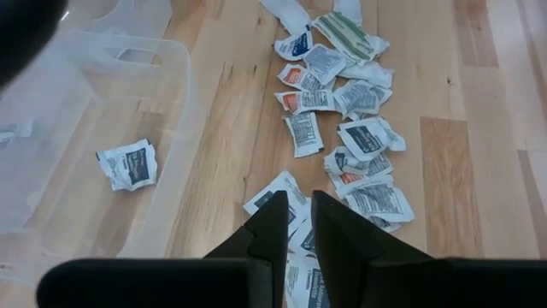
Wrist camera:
To center on the small white packet @ 128,162, the arm must translate left.
For the fingertips to be even with the small white packet @ 128,162, the arm must advance 15.5 centimeters.
